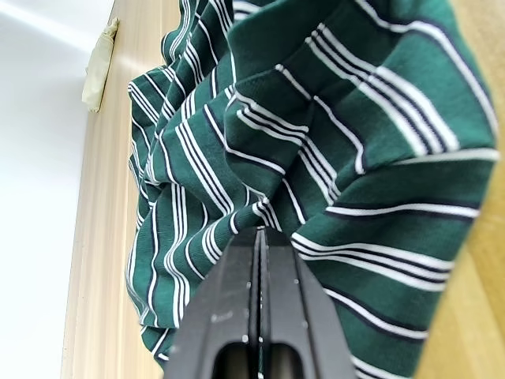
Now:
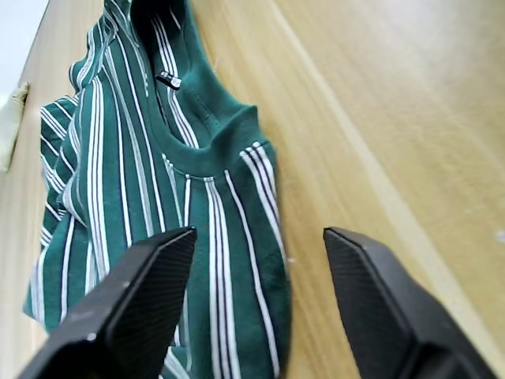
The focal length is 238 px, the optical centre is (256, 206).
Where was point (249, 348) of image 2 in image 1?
moved
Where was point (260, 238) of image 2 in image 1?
moved
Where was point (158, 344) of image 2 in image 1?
on the gripper
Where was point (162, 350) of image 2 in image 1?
on the gripper
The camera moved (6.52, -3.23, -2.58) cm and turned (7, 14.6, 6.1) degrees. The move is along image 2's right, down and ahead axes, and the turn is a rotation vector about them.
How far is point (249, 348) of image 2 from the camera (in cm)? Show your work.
Match in image 1: it moved, so can't triangulate
Estimated depth: about 10.5 cm
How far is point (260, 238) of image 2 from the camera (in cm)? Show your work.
Match in image 1: it moved, so can't triangulate
Estimated depth: about 11.7 cm
